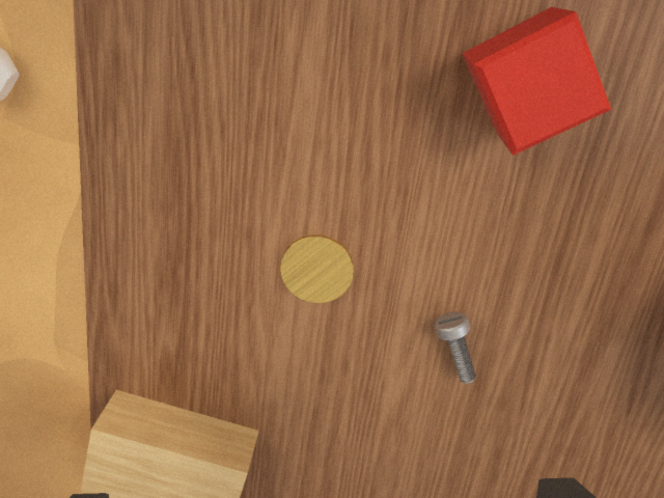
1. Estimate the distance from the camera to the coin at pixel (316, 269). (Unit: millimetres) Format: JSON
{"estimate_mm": 208}
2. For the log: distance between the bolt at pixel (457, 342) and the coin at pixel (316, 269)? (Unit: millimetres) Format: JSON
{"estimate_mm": 53}
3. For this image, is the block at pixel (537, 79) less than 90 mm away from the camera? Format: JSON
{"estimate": false}
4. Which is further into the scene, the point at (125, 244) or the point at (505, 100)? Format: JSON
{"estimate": "point at (125, 244)"}
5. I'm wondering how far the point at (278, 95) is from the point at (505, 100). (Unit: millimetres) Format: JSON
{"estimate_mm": 68}
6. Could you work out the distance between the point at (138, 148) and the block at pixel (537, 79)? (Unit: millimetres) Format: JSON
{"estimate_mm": 121}
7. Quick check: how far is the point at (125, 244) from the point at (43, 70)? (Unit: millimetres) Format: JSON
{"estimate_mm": 60}
